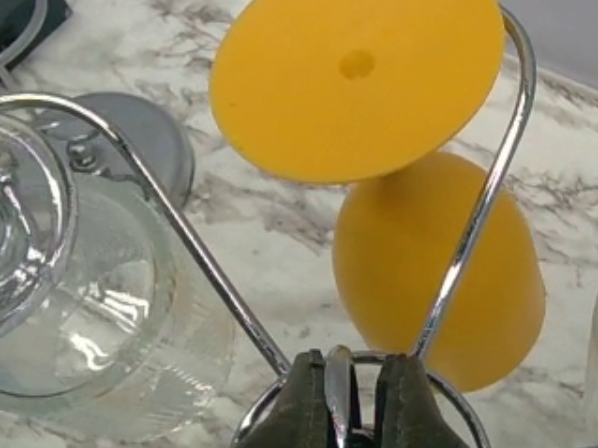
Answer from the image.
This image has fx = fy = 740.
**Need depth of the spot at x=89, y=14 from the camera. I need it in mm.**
699 millimetres

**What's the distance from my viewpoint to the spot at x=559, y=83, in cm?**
59.1 centimetres

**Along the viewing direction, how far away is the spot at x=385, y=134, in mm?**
171 millimetres

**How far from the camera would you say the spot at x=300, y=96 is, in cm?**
18.4 centimetres

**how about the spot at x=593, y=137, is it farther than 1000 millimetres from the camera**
no

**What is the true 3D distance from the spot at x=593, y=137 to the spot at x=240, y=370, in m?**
0.323 metres

